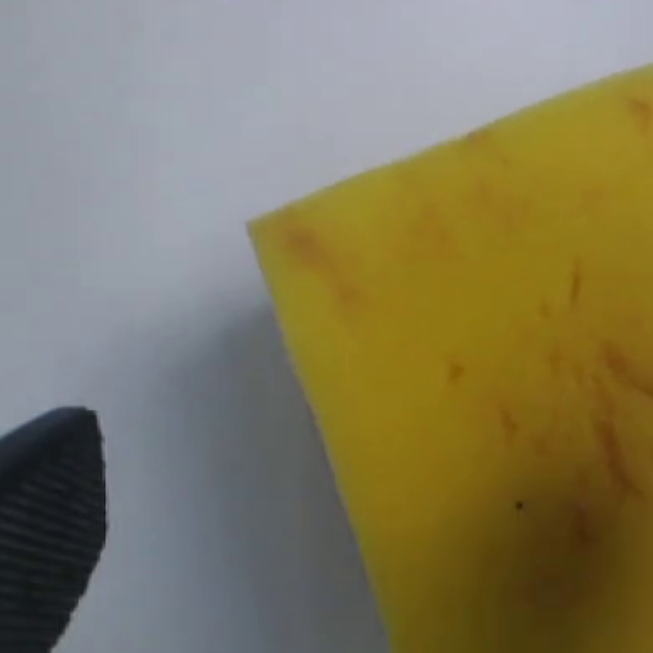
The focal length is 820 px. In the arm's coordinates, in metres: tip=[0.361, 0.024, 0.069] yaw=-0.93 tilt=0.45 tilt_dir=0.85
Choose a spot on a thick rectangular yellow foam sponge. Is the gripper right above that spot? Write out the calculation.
Thick rectangular yellow foam sponge: pixel (563, 416)
Where the gripper would land: (452, 461)
Error right in the picture ~ 0.021 m
Error up in the picture ~ 0.008 m
Picture right, in the arm's axes = (cos(yaw), sin(yaw)) = (cos(-0.93), sin(-0.93)) = (0.598, -0.802)
Picture up, in the arm's axes = (-sin(yaw), cos(yaw)) = (0.802, 0.598)
Move = error right * picture right + error up * picture up = 0.021 * (0.598, -0.802) + 0.008 * (0.802, 0.598) = (0.019, -0.012) m
Goal = tip + move = (0.361, 0.024) + (0.019, -0.012) = (0.380, 0.012) m
Length of the move = sqrt(0.019**2 + (-0.012)**2) = 0.022 m
Lined up (within 0.02 m)? 0.022 >= 0.02, so no
